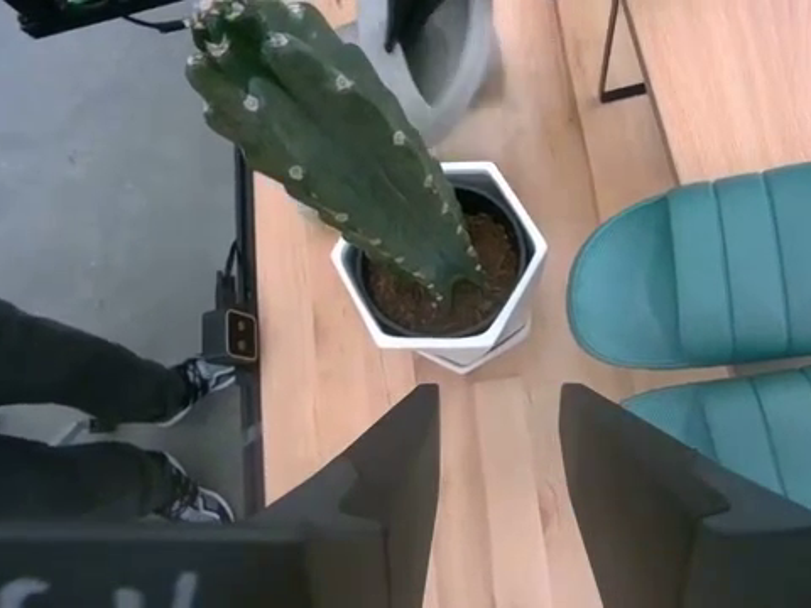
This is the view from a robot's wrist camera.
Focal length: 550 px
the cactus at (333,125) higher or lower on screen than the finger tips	higher
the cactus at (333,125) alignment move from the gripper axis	left by 2.1 inches; up by 1.9 inches
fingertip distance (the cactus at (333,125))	4.9 inches
